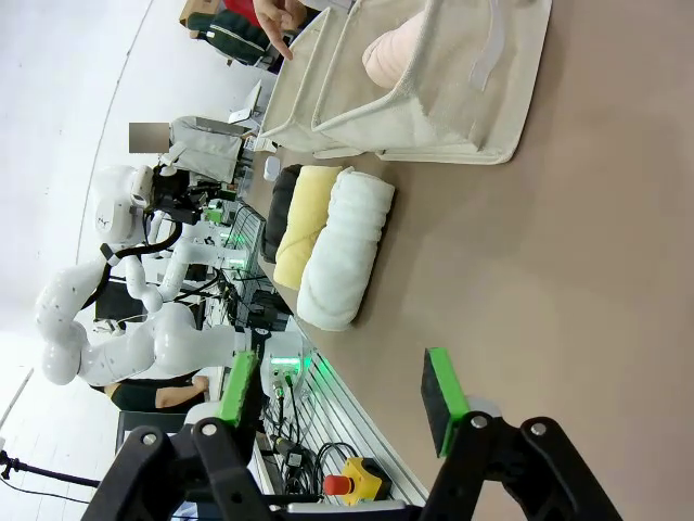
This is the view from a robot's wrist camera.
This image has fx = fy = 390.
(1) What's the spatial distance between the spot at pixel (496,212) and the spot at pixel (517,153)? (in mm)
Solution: 59 mm
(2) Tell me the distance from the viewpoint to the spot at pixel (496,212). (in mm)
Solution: 346 mm
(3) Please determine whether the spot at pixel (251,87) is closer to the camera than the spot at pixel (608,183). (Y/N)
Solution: N
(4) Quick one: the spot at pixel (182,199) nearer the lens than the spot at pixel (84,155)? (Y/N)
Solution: Y
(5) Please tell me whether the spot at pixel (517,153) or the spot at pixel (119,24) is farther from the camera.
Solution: The spot at pixel (119,24)
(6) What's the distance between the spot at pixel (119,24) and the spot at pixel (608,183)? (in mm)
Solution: 4332 mm
